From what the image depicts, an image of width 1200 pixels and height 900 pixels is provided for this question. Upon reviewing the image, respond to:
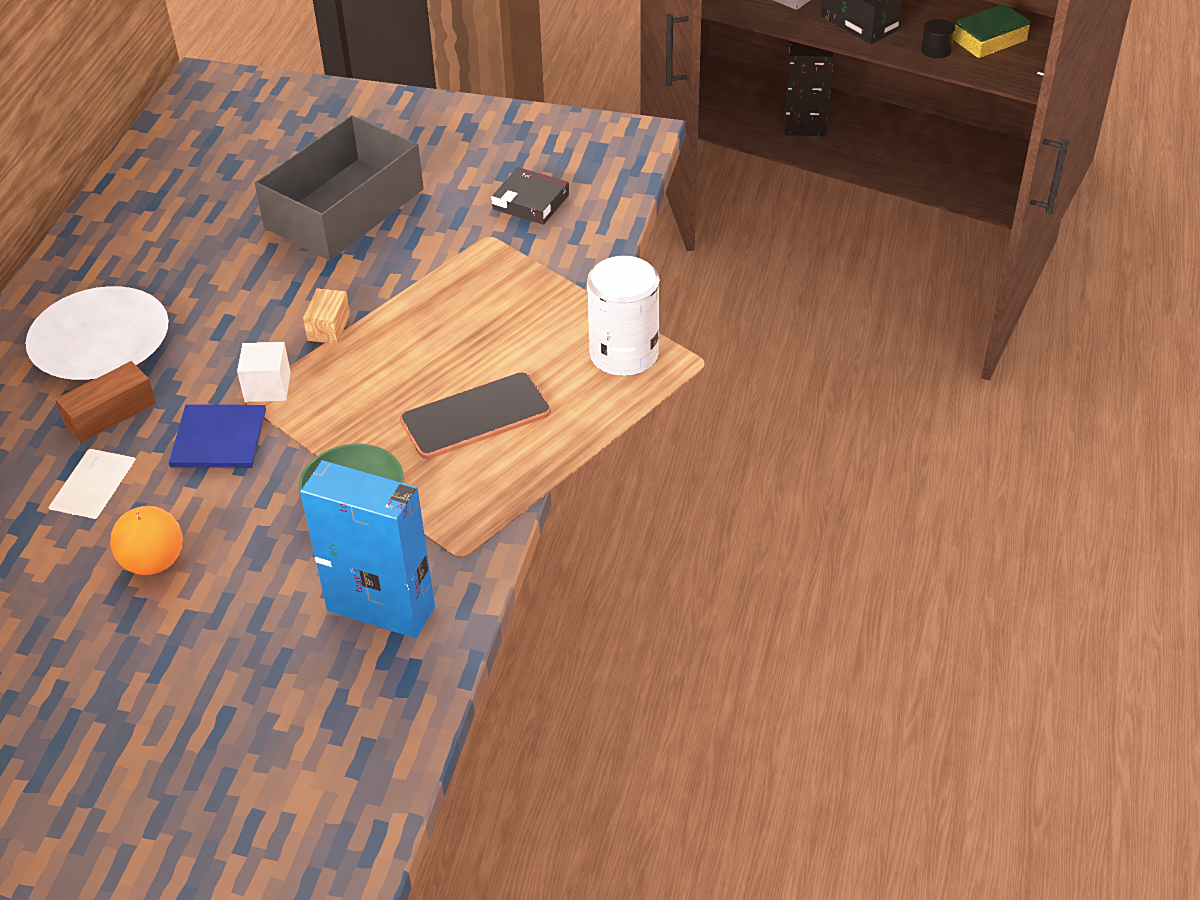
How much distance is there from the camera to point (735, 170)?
3049 millimetres

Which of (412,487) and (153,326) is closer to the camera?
(412,487)

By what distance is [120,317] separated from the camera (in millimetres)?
1806

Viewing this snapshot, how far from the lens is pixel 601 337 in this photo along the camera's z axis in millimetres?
1693

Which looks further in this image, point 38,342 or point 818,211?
point 818,211

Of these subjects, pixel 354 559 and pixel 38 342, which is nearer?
pixel 354 559

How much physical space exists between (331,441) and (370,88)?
0.650 meters

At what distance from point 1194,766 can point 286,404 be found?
4.166 ft

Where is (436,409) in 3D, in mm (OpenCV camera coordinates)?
(-170, -42, 1685)

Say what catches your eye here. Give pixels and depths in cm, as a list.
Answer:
- phone (474, 415): 167.8 cm
- card (92, 483): 163.4 cm

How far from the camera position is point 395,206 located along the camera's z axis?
6.347ft

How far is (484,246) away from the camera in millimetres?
1884

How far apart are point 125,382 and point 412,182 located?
0.448 m

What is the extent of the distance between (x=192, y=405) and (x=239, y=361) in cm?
6.9

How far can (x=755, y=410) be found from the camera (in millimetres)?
2600

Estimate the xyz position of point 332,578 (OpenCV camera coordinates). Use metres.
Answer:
(-0.243, 0.117, 1.473)

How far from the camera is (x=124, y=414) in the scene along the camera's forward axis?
5.555ft

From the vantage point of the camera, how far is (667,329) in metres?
2.740
